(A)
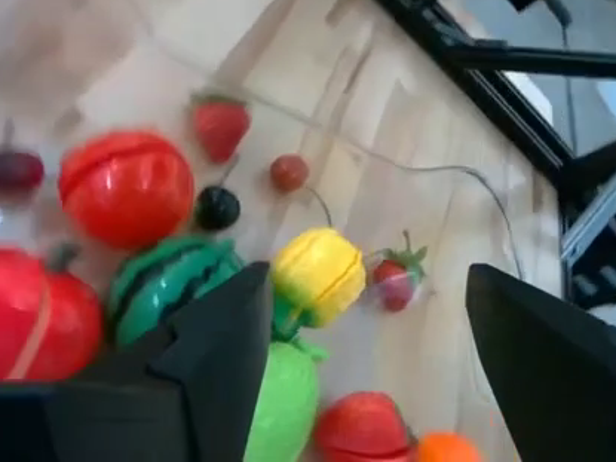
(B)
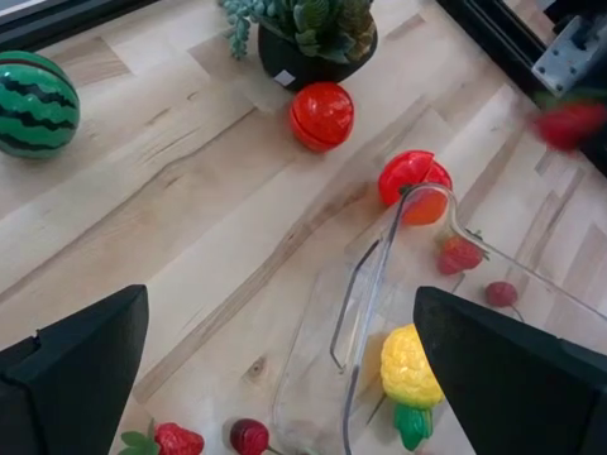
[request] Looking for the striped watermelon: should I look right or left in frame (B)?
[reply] left
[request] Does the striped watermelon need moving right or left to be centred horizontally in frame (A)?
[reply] right
